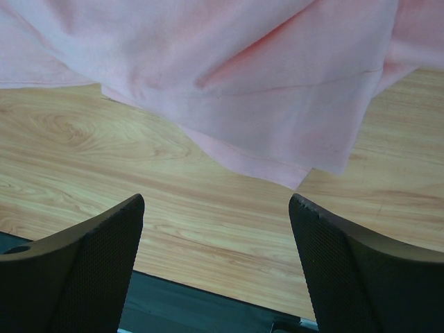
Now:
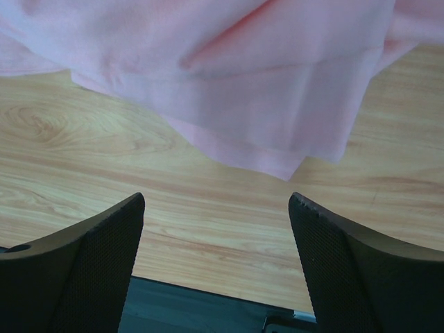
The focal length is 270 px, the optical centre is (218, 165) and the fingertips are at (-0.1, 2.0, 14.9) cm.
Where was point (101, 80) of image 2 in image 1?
[127, 94]
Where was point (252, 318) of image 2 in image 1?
[259, 322]
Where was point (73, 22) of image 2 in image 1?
[106, 44]
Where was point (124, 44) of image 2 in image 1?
[148, 63]
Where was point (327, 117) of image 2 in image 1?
[330, 132]
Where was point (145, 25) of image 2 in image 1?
[167, 48]
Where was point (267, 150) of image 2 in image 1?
[275, 161]
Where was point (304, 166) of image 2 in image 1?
[310, 177]
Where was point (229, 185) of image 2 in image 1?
[241, 192]
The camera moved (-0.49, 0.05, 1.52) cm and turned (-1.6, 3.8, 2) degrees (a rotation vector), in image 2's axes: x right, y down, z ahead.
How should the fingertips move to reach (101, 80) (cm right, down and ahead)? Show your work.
In image 1: (127, 94)
Lens distortion: small
With the camera's turn undone = (127, 94) rotated by (1.6, -3.8, -2) degrees = (103, 88)
Disparity in y = 88 - 80 = 8 px, too small to triangulate
Depth by eye ≈ 16.0 cm
Right of the camera = (x - centre x) × depth / focal length = (101 - 218) × 16.0 / 270 = -6.9 cm
Down from the camera = (y - centre y) × depth / focal length = (80 - 165) × 16.0 / 270 = -5.0 cm
From the fingertips = (right, down, depth) - fingertips = (-6.9, -5.0, 16.0) - (-0.1, 2.0, 14.9) = (-6.8, -7.0, 1.1) cm
Between the fingers? no
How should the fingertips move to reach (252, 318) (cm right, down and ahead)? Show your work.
In image 1: (259, 322)
Lens distortion: small
With the camera's turn undone = (259, 322) rotated by (1.6, -3.8, -2) degrees = (246, 310)
Disparity in y = 310 - 318 = -8 px, too small to triangulate
Depth by eye ≈ 28.6 cm
Right of the camera ≈ 3.6 cm
Down from the camera ≈ 16.4 cm
From the fingertips = (right, down, depth) - fingertips = (3.6, 16.4, 28.6) - (-0.1, 2.0, 14.9) = (3.7, 14.4, 13.7) cm
Between the fingers? no
